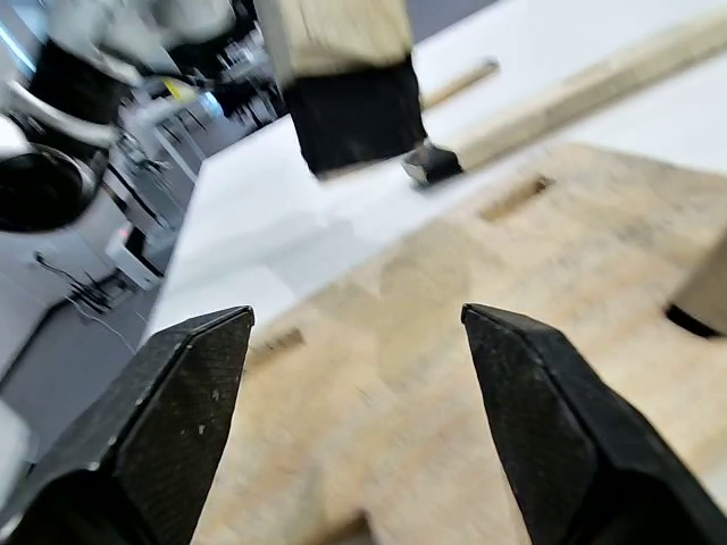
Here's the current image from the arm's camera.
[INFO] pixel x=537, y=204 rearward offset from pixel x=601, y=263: 39 mm
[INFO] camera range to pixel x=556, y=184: 168 mm
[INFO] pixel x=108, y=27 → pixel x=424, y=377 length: 273 mm
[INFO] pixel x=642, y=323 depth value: 104 mm
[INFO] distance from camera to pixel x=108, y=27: 207 mm
